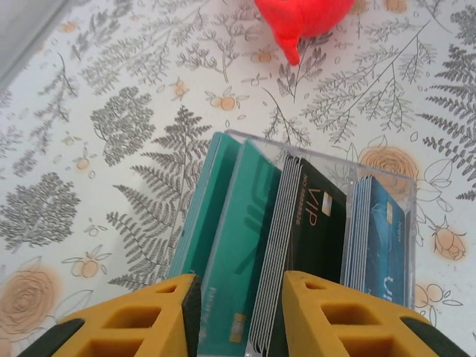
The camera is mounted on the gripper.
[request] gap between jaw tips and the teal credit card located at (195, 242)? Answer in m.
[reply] 0.032 m
